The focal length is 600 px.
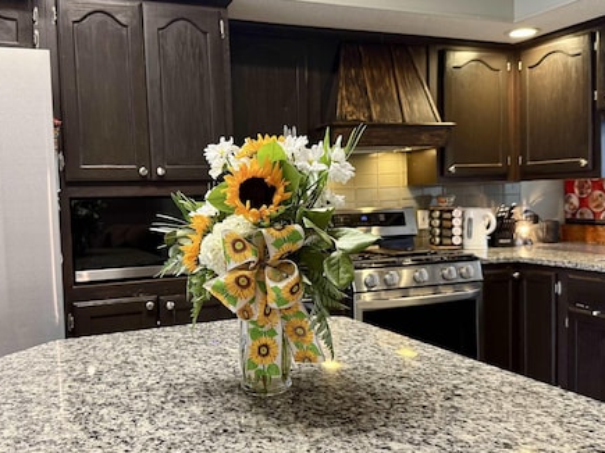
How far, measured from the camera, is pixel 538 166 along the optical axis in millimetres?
3588

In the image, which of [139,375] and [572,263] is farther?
[572,263]

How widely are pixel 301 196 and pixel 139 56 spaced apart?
6.12 ft

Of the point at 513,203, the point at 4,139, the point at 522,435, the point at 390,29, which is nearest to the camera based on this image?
the point at 522,435

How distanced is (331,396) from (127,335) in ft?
2.43

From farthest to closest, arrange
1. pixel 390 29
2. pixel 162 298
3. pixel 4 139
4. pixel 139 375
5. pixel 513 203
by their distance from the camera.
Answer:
pixel 513 203, pixel 390 29, pixel 162 298, pixel 4 139, pixel 139 375

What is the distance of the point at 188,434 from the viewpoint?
876mm

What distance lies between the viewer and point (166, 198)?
2.71m

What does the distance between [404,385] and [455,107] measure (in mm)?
2778

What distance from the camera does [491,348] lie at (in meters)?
3.30

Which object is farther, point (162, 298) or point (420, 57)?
point (420, 57)

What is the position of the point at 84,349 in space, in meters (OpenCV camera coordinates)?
(-0.52, 0.29, 1.40)

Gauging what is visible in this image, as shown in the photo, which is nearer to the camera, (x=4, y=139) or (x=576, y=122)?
(x=4, y=139)

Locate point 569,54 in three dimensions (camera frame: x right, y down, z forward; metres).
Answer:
(1.50, -0.97, 3.40)

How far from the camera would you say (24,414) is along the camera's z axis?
0.98 meters

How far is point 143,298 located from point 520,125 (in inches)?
98.8

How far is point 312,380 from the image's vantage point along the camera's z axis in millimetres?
1120

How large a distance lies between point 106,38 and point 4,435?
1992 mm

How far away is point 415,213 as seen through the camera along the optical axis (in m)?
3.73

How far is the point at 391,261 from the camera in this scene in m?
3.03

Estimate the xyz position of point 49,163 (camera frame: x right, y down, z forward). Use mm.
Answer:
(-896, -224, 2097)

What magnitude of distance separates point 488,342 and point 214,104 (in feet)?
6.39

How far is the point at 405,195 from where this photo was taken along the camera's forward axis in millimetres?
3782
